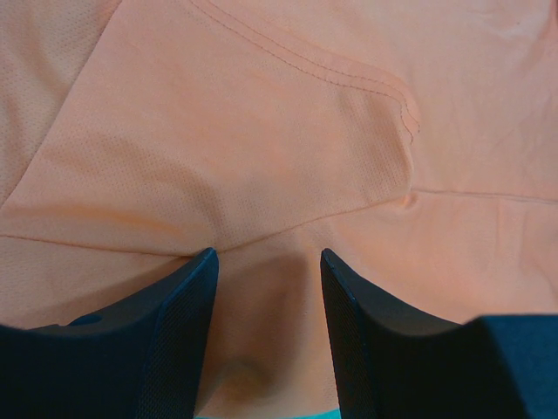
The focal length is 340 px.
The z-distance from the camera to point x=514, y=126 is 25 cm.
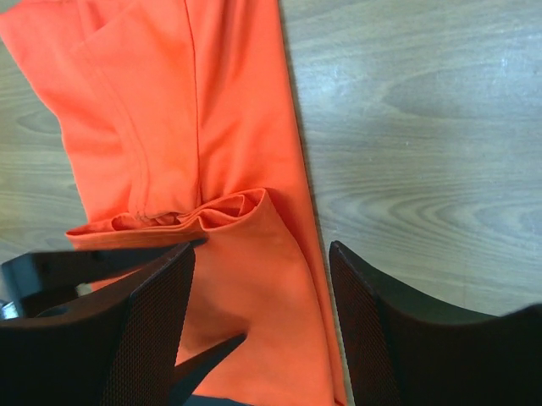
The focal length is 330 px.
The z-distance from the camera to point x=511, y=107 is 17 cm.
